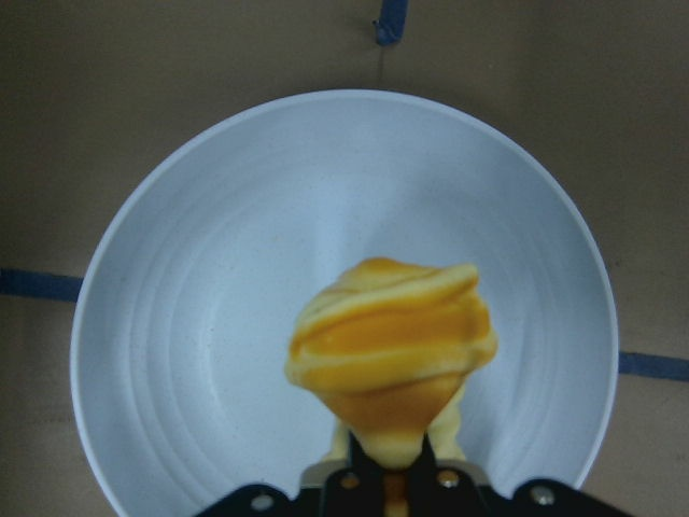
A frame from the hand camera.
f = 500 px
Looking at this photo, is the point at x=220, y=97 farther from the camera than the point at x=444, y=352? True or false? true
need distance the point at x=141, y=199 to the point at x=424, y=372 0.111 m
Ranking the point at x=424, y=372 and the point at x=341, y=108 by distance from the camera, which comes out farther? the point at x=341, y=108
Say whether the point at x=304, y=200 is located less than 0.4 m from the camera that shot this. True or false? true
